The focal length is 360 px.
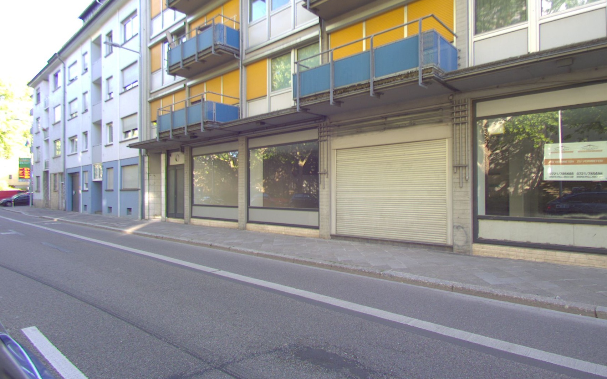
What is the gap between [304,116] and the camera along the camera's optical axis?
410 inches

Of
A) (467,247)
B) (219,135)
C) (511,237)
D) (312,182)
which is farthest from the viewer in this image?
(312,182)

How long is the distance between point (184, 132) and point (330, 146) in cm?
594

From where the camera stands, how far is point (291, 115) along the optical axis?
33.6 ft

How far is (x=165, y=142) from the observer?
49.2 ft

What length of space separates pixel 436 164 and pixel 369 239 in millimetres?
2613

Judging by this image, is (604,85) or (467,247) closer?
(604,85)

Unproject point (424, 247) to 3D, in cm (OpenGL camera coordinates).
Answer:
(291, -134, -847)

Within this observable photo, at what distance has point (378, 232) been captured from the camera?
939 centimetres

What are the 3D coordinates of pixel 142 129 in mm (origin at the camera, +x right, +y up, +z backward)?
(-8491, 3067, -19036)

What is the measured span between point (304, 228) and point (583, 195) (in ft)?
49.8

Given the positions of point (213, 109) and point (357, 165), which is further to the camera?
point (213, 109)

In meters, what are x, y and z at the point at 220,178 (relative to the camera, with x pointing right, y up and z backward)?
(-3.95, 0.51, -17.08)

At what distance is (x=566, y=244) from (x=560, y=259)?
11.6 inches

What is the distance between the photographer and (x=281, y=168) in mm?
19959

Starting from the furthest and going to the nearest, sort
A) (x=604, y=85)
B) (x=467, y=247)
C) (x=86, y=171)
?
(x=86, y=171) → (x=467, y=247) → (x=604, y=85)

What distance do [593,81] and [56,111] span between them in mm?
37314

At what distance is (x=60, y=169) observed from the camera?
99.9 ft

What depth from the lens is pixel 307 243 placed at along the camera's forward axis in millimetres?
9803

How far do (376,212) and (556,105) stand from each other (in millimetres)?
4540

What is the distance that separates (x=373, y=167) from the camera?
947cm

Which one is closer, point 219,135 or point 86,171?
point 219,135

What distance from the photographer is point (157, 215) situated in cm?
1901
